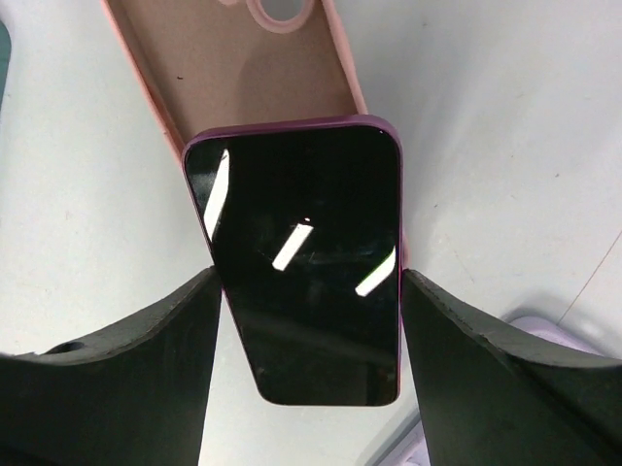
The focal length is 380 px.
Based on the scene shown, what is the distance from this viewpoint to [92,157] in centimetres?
16.8

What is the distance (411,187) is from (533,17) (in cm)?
7.7

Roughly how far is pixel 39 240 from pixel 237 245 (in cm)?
11.6

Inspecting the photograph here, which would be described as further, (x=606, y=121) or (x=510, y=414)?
(x=606, y=121)

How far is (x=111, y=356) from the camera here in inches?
2.69

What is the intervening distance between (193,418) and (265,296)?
4.9cm

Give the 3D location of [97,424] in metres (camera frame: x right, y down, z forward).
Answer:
(-0.037, 0.032, 0.064)

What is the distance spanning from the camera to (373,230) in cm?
12.7

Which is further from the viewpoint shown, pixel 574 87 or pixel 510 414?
pixel 574 87

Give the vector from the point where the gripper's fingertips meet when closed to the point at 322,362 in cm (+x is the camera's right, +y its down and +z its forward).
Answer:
(0.4, 3.6, 0.8)

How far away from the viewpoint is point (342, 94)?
0.496 feet

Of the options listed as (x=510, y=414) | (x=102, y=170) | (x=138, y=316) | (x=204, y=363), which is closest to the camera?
(x=510, y=414)

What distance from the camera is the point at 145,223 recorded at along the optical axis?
17.7 centimetres

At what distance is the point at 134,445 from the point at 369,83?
0.14 metres

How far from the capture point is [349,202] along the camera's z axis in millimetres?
123

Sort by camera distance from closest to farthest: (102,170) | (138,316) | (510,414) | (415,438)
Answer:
(510,414)
(138,316)
(102,170)
(415,438)

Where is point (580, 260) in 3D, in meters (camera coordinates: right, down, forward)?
(0.119, 0.011, 0.169)

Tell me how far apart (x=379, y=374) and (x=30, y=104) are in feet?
0.62

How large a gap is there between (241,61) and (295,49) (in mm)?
22

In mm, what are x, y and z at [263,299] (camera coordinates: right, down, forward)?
(-20, 25, 146)

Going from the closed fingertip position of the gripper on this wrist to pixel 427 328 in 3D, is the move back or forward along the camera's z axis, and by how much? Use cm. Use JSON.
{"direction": "back", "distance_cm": 3.5}

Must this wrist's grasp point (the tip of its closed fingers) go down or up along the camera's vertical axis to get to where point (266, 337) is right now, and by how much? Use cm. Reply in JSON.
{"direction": "down", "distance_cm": 2.5}

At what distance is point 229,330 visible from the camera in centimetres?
19.2

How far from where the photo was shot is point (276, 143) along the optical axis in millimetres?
118

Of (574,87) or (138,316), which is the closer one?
(138,316)

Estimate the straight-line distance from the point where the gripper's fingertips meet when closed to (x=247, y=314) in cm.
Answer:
2.9

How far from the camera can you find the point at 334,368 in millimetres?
158
